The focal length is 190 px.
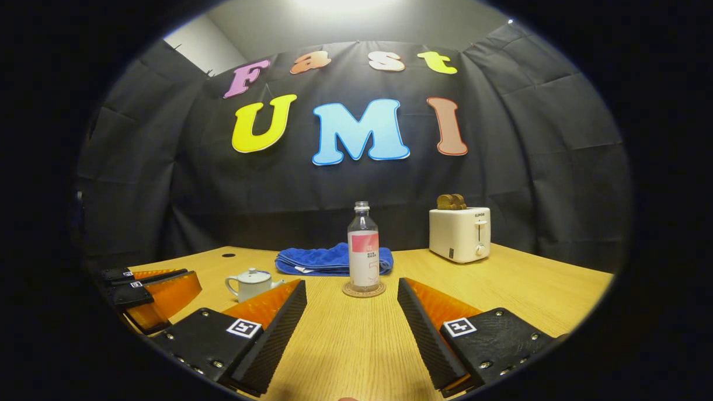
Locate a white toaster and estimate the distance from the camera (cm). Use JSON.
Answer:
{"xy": [459, 234], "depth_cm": 43.2}

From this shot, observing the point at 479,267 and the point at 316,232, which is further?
the point at 316,232

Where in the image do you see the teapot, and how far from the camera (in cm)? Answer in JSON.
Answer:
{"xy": [250, 284], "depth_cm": 22.8}

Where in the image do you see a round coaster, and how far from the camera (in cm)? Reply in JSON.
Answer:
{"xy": [362, 289], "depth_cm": 33.0}

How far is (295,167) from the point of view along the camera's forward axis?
2.168 feet

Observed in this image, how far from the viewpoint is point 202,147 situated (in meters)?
0.680

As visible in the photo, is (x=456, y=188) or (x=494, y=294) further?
(x=456, y=188)

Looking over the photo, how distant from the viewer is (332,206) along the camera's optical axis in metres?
0.650

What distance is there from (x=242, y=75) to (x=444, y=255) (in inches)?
55.46

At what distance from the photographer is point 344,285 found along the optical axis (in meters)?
0.366

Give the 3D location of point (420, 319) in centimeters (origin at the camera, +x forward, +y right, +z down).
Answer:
(8.4, 3.8, 7.8)

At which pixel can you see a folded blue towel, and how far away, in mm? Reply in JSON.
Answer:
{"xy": [318, 260], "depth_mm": 487}

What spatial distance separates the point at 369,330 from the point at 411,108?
787mm

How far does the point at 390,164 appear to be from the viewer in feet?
2.100

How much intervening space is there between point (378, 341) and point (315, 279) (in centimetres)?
26.9

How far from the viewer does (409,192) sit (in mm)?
636

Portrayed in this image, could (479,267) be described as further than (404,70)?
No

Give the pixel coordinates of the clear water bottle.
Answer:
(362, 250)

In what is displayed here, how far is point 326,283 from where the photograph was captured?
38.6 cm

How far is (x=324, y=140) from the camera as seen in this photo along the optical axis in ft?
2.143

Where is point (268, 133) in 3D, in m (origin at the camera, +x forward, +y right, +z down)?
(0.667, -0.357, -0.311)
